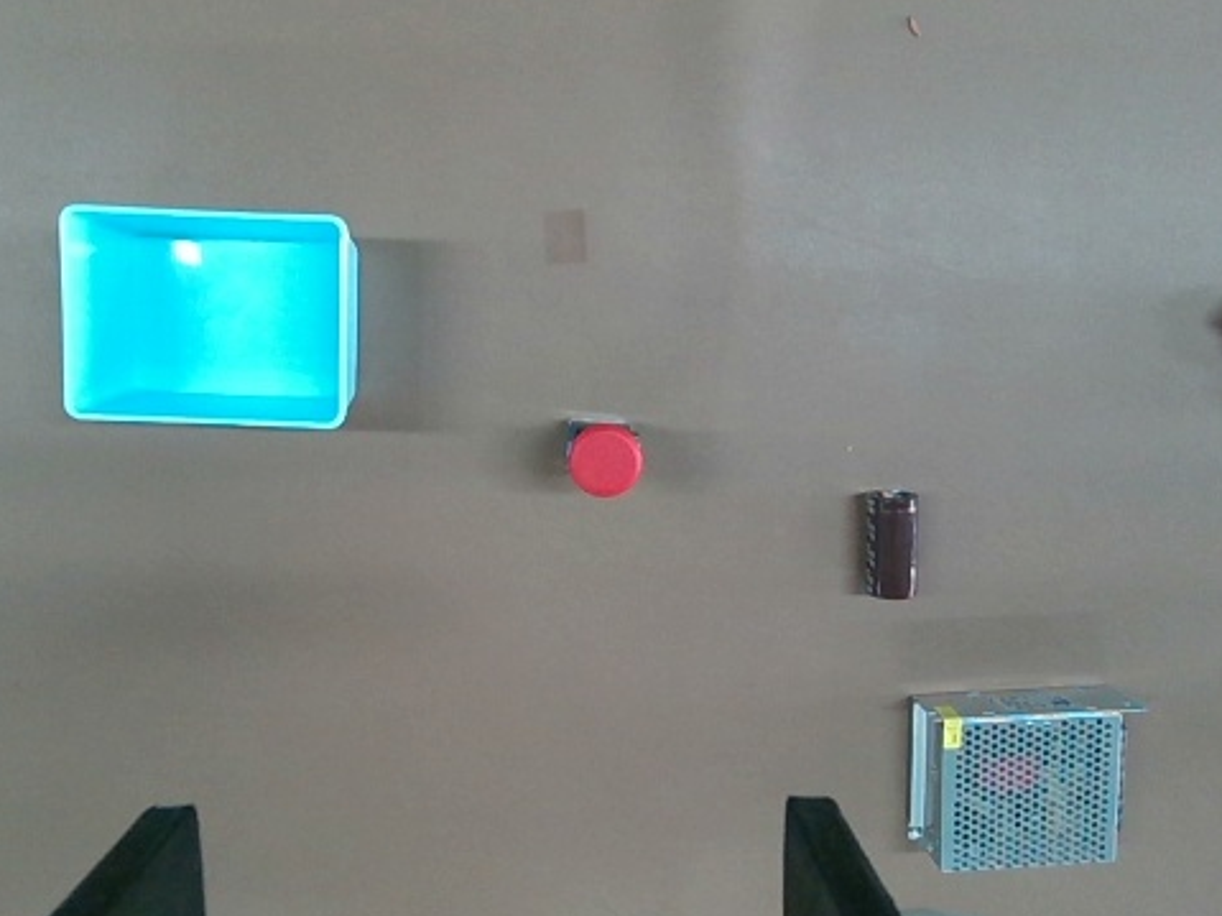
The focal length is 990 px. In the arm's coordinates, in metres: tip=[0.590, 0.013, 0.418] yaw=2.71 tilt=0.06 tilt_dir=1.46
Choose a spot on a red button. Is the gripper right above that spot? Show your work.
Red button: at (608, 452)
Going straight down, the gripper lands at: (530, 450)
Gap right in the image: about 0.042 m
Gap up in the image: about 0.008 m
Image right, in the arm's axes = (cos(yaw), sin(yaw)) = (cos(2.71), sin(2.71)) = (-0.908, 0.418)
Image up, in the arm's axes = (-sin(yaw), cos(yaw)) = (-0.418, -0.908)
Move = gap right * image right + gap up * image up = 0.042 * (-0.908, 0.418) + 0.008 * (-0.418, -0.908) = (-0.041, 0.010) m
Goal = tip + move = (0.590, 0.013) + (-0.041, 0.010) = (0.549, 0.023) m
Distance to move = sqrt((-0.041)^2 + 0.010^2) = 0.042 m
Lined up (within 0.02 m)? 0.042 >= 0.02, so no
